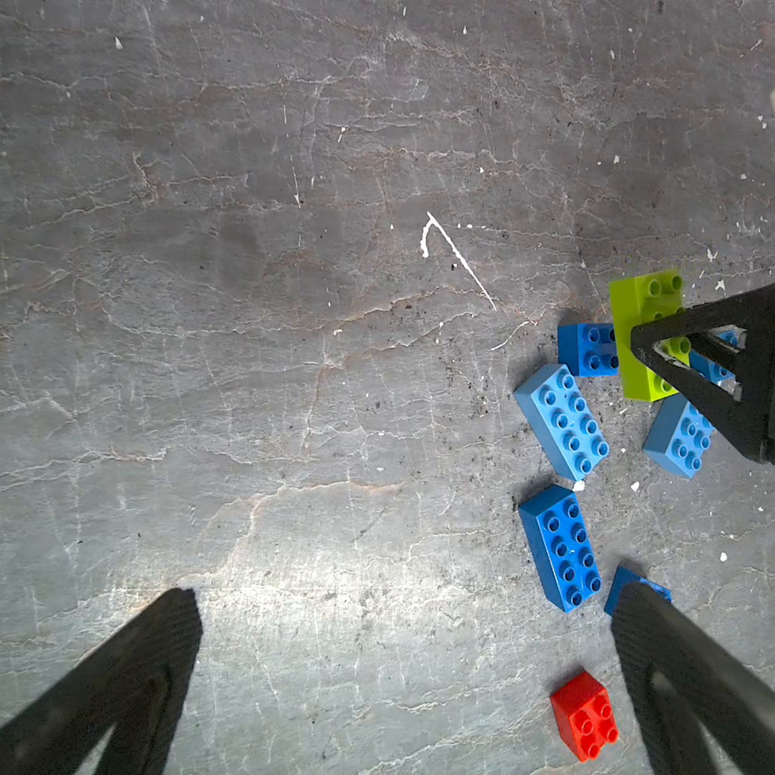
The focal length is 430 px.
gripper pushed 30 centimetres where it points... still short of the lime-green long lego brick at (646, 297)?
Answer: No
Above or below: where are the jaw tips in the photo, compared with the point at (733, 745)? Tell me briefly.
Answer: The jaw tips appear above the point at (733, 745) in the photo.
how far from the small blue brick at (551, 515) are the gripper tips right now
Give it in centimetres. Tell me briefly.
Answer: It measures 19 centimetres.
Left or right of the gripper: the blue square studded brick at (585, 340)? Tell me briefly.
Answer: Right.
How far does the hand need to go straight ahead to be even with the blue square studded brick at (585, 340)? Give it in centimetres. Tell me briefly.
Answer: Looks like 19 centimetres.
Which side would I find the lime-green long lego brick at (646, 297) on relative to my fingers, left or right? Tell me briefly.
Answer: Right!
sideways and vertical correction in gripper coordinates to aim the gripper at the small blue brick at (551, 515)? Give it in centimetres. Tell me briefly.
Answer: Shift 9 centimetres right and 10 centimetres down.
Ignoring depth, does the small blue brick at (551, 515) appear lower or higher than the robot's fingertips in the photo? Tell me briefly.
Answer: In the photo, the small blue brick at (551, 515) appears higher than the robot's fingertips.
